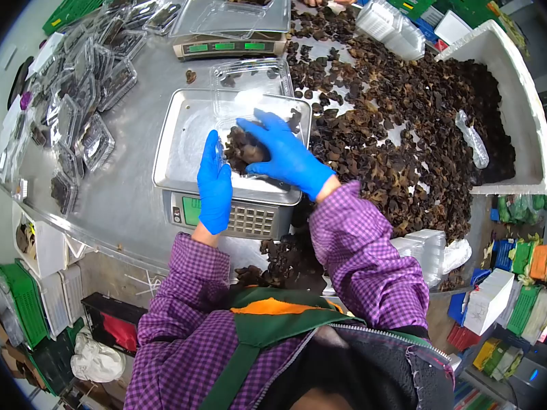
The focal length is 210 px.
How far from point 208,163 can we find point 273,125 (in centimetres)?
13.0

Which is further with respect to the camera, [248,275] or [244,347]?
[248,275]

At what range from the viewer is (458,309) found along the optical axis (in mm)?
1270

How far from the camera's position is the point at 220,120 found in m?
0.420

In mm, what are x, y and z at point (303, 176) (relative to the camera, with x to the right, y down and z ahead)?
(46, -44, 316)

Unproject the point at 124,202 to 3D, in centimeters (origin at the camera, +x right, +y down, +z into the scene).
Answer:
(-44.9, -0.6, 51.7)

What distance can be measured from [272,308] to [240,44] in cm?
62.8

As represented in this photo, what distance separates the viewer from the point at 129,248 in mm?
521

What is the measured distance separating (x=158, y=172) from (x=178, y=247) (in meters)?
0.183

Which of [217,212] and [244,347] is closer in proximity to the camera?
[244,347]

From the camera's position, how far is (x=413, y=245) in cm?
43.8

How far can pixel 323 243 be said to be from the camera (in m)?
0.364

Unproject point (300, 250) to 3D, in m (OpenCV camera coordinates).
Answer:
(0.070, 0.119, 0.534)

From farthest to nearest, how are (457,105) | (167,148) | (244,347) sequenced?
(457,105) > (167,148) > (244,347)

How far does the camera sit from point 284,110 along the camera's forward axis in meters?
0.420

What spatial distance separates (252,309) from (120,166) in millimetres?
572

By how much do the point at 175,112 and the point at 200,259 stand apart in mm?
334

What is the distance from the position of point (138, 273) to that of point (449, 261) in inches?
71.67

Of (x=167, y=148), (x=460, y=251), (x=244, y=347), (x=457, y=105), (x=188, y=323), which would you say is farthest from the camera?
(x=460, y=251)

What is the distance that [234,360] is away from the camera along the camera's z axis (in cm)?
17.5

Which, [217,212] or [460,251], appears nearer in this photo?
[217,212]

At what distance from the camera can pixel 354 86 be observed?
532 millimetres

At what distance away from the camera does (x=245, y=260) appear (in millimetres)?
538
